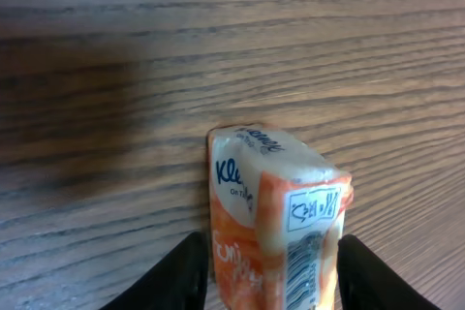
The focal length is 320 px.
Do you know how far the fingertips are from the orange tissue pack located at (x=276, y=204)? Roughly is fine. About 2 cm
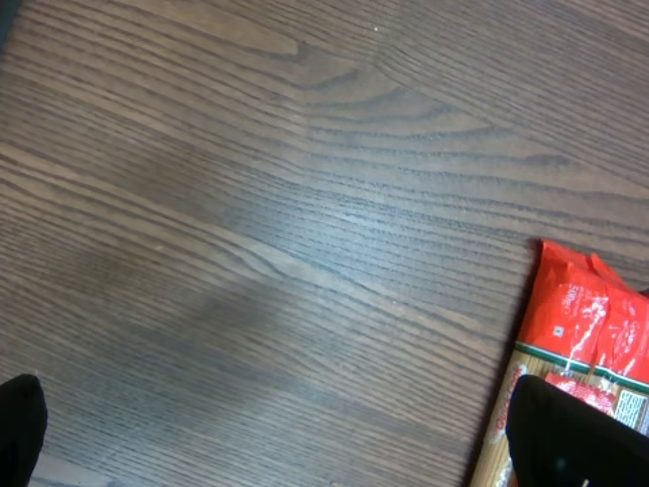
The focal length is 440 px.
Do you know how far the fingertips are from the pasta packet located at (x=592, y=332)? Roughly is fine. About 24 cm
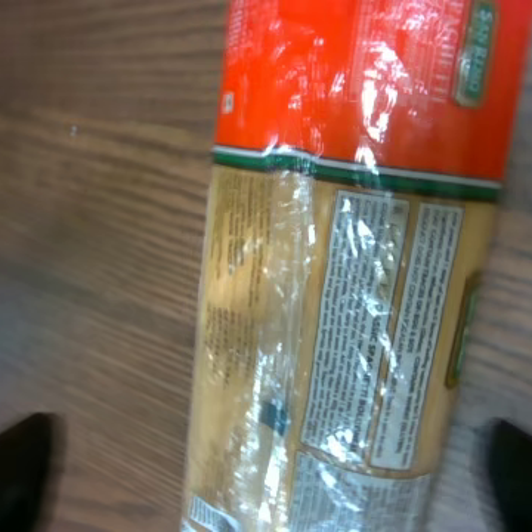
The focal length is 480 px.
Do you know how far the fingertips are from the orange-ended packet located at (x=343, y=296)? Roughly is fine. About 5 cm
